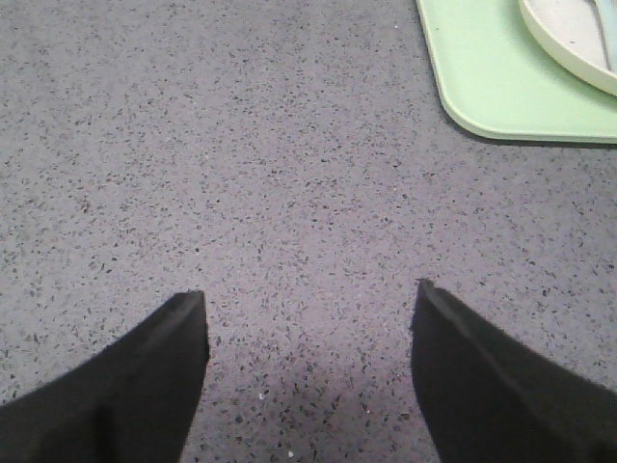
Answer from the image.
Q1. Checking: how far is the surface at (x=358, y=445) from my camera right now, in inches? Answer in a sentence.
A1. The distance from the camera to the surface at (x=358, y=445) is 8.0 inches.

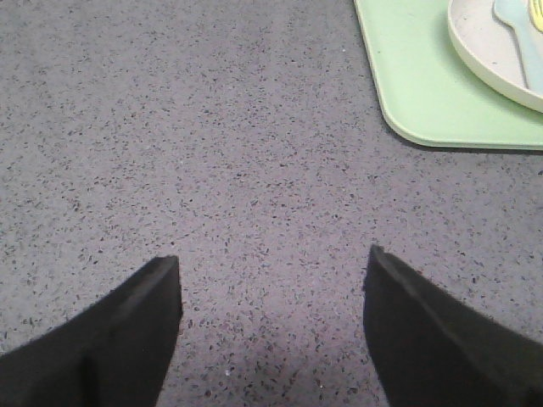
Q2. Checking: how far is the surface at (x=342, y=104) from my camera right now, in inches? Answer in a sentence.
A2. The distance from the camera to the surface at (x=342, y=104) is 13.3 inches.

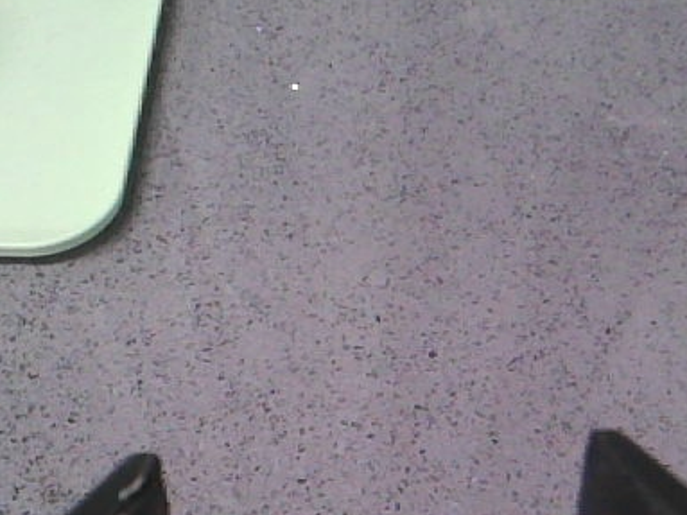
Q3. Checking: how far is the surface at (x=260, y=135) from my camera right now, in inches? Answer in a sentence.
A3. The distance from the camera to the surface at (x=260, y=135) is 16.5 inches.

